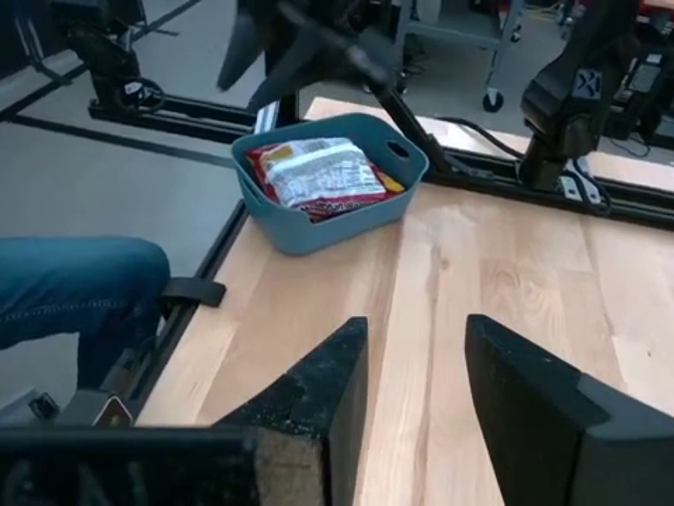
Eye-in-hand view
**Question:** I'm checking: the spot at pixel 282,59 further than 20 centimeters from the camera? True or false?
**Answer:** true

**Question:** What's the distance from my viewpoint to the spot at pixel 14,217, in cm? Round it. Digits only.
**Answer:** 175

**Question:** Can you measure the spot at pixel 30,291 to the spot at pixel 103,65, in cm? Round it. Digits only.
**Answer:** 37

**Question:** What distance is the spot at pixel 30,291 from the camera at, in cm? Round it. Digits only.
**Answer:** 74

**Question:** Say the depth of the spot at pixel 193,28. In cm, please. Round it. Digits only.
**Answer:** 318

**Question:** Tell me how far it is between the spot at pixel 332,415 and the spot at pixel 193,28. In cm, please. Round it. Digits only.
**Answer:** 362

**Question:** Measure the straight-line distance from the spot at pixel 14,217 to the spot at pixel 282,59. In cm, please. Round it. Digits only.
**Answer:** 181

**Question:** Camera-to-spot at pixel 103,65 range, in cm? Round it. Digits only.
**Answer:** 61

